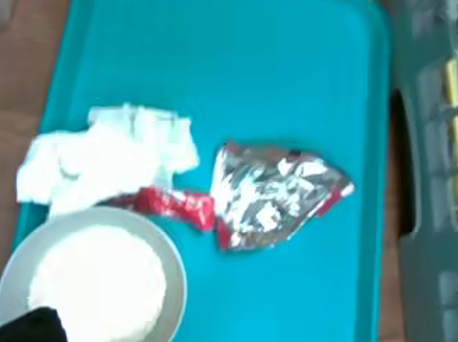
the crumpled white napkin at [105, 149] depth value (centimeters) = 33.0
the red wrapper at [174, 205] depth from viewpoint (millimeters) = 371
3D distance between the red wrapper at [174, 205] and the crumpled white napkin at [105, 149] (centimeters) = 7.3
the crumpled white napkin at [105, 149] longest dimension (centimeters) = 12.7
